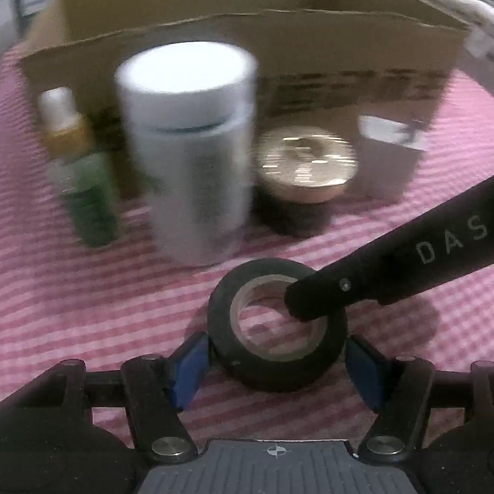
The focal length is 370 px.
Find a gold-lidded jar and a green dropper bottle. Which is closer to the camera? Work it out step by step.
Gold-lidded jar: at (306, 164), depth ≈ 18.5 cm
Green dropper bottle: at (84, 189), depth ≈ 15.9 cm
Compare the depths: 15.9 < 18.5
Closer: green dropper bottle
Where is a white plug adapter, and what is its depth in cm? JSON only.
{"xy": [389, 160], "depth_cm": 21.0}
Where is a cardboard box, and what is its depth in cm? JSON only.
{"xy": [258, 38], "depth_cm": 16.5}
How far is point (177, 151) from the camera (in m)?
0.13
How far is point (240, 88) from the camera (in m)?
0.13
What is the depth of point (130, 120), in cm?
12.6
